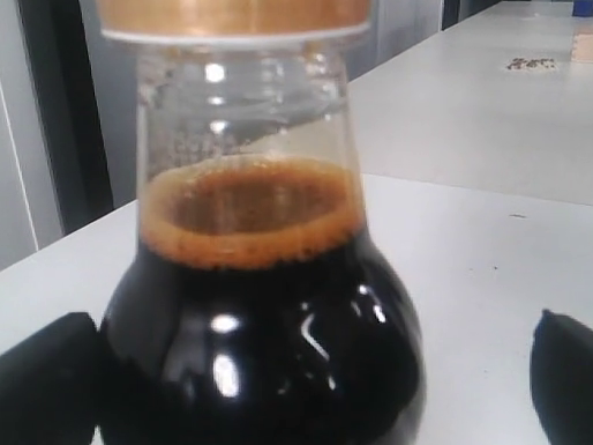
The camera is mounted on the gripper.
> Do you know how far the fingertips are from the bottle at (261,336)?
32 mm
